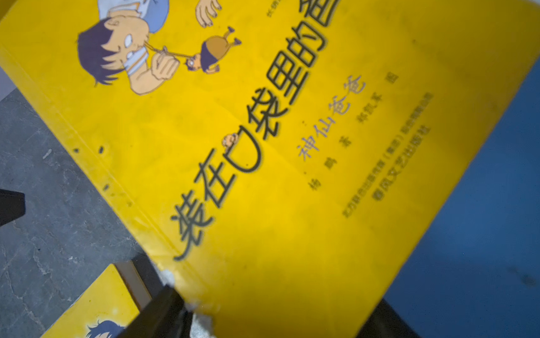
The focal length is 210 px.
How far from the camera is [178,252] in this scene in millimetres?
72

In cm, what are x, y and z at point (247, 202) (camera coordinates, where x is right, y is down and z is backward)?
(-0.7, 1.0, -7.1)

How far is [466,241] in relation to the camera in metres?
0.100

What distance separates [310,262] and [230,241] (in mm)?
25

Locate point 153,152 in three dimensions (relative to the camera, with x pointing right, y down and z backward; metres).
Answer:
(-0.044, -0.006, -0.080)

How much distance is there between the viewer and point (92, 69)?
0.091 m

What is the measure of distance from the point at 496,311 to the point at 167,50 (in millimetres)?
172

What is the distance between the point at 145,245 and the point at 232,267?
33 millimetres

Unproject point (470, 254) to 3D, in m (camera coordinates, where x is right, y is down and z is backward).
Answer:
(0.089, 0.035, -0.099)

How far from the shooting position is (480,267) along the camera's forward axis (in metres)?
0.098

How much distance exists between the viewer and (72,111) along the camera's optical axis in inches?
3.52

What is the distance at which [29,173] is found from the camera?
0.315 m

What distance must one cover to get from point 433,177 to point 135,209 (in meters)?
0.098

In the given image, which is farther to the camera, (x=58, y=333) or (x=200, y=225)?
(x=58, y=333)

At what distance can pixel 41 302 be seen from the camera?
266mm

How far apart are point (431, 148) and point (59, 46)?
160 millimetres

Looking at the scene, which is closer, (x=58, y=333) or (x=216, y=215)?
(x=216, y=215)

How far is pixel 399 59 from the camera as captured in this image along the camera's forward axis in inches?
2.65

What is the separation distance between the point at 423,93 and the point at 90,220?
373 mm

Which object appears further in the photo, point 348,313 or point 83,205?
point 83,205

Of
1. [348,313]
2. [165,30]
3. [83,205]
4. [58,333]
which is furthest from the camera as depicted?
[83,205]

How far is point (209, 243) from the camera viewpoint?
2.78 inches

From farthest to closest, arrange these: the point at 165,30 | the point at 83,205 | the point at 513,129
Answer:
1. the point at 83,205
2. the point at 513,129
3. the point at 165,30
